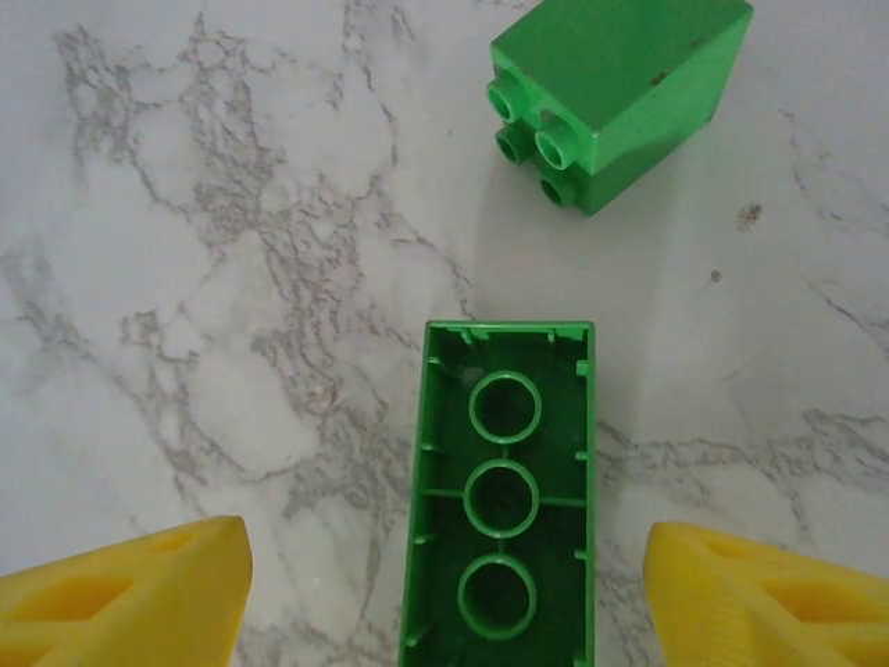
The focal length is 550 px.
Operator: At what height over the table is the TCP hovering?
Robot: About 0.9 in
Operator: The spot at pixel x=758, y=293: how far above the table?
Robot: About 0.0 in
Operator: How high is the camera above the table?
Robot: About 4.7 in
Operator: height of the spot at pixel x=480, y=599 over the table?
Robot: About 0.7 in
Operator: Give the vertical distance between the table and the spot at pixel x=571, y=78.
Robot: About 1.2 in
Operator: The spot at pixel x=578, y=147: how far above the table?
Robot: About 1.0 in
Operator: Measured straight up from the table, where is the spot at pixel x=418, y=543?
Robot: About 0.9 in
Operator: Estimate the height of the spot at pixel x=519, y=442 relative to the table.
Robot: About 0.8 in
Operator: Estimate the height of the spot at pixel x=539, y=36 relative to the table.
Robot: About 1.2 in
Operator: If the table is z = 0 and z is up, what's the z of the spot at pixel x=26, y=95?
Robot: About 0.0 in
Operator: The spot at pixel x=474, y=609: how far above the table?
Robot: About 0.8 in
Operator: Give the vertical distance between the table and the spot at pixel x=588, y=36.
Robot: About 1.2 in
